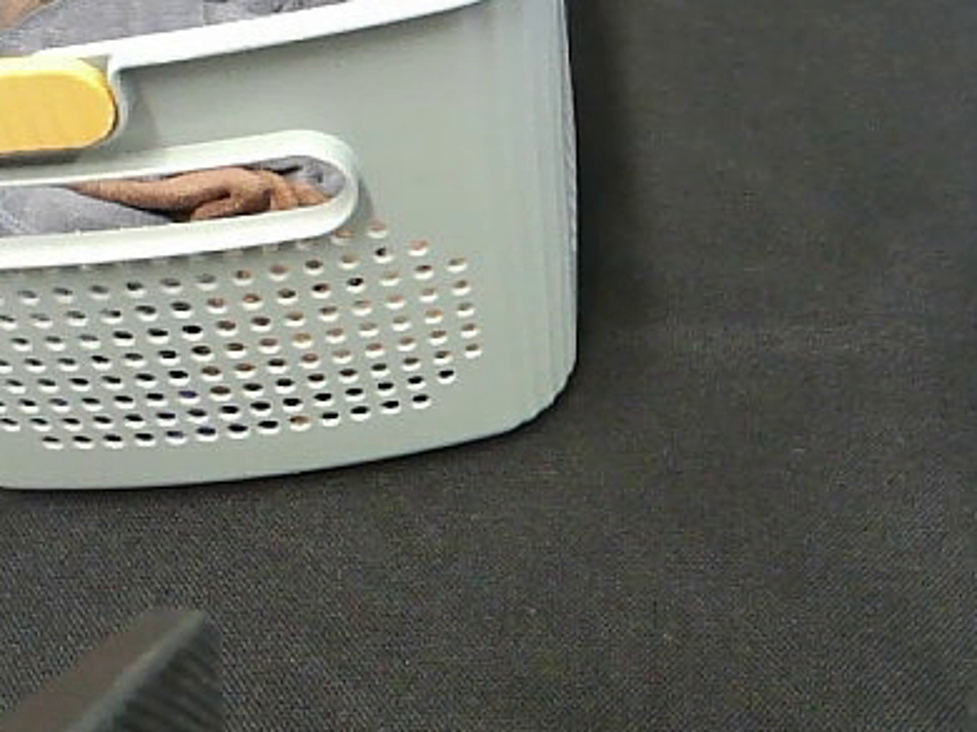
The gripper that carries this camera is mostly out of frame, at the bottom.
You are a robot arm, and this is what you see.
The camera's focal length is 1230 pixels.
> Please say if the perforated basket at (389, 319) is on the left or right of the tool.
Left
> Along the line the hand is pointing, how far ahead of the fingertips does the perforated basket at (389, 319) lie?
Around 0.267 metres
